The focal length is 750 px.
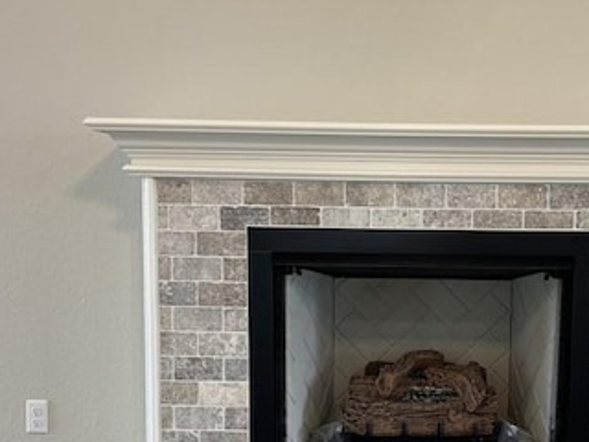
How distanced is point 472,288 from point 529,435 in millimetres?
534

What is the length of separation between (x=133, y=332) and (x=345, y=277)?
705 mm

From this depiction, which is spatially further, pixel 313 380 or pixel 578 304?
pixel 313 380

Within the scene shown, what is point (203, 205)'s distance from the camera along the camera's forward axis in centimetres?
223

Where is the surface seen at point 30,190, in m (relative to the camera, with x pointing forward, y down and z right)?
(2.55, -0.09, -0.82)

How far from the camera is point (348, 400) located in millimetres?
2370

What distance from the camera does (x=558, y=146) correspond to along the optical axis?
1.99 m

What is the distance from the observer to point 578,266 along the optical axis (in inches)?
80.4

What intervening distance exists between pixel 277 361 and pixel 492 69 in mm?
1109

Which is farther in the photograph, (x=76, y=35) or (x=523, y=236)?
(x=76, y=35)

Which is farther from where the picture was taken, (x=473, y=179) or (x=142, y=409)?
(x=142, y=409)

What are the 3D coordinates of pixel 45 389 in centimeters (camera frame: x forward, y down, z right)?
(255, 55, -80)

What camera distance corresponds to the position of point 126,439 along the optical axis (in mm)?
2520

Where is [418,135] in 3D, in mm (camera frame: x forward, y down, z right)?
(2032, -229, 335)

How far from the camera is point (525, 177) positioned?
6.71 ft

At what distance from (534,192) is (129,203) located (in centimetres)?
126

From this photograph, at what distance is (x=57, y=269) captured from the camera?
8.34ft

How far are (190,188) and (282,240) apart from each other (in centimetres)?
30

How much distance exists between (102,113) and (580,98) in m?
1.49

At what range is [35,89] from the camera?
255 cm

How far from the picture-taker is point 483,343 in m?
2.50
